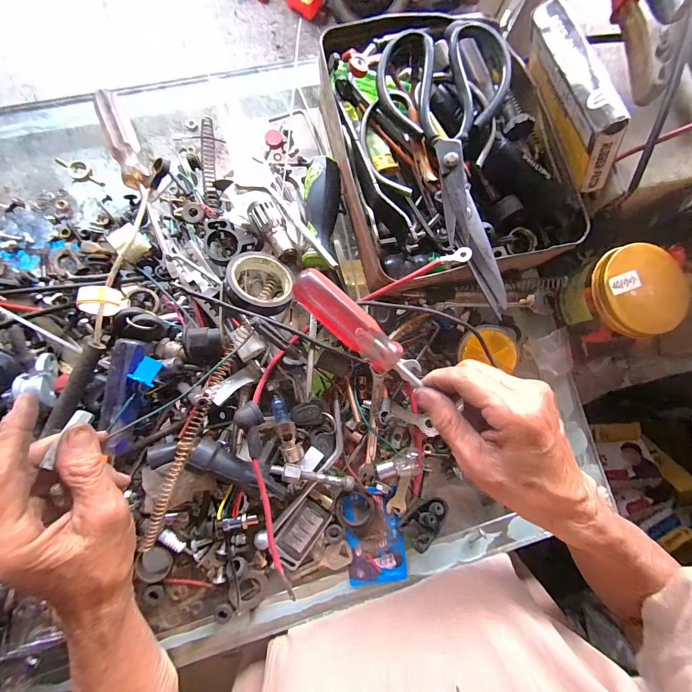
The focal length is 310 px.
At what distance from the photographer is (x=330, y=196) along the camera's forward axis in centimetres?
28.6

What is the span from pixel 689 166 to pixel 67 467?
1.768ft

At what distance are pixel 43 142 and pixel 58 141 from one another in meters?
0.015

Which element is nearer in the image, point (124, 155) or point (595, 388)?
point (124, 155)

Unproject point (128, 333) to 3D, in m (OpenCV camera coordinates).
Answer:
(-0.182, -0.010, 0.262)

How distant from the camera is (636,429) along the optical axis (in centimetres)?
94.4

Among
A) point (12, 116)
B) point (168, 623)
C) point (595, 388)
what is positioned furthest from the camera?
point (595, 388)

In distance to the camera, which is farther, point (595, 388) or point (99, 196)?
point (595, 388)

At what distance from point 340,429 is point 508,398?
0.504 feet

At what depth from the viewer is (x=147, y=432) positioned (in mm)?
278

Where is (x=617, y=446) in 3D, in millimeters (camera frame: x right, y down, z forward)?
(863, 319, 991)

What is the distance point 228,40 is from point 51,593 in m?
1.988

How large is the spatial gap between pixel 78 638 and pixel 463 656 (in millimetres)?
250

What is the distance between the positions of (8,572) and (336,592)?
0.239 metres

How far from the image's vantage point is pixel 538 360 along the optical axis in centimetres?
31.6

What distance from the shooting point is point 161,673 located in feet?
0.836

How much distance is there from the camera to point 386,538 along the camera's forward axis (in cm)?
29.5

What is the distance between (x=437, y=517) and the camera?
0.285m

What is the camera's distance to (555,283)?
32.4cm

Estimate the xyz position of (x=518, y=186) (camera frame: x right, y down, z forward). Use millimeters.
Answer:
(155, -144, 282)

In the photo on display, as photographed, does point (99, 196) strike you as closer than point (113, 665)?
No

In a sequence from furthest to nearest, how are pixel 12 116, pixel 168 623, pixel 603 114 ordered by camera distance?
pixel 12 116
pixel 168 623
pixel 603 114

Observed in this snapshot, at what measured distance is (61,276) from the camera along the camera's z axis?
0.948 feet
